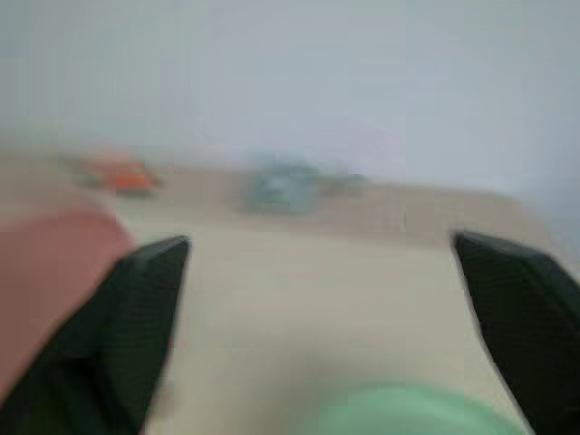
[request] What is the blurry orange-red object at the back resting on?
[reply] The pale tabletop.
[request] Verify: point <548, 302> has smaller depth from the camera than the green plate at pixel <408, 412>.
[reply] yes
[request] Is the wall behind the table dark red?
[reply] No, it's a pale bluish grey.
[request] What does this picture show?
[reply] A blurry view between two dark gripper fingers of a pale tabletop with a few colourful objects on it, in front of a plain light wall.
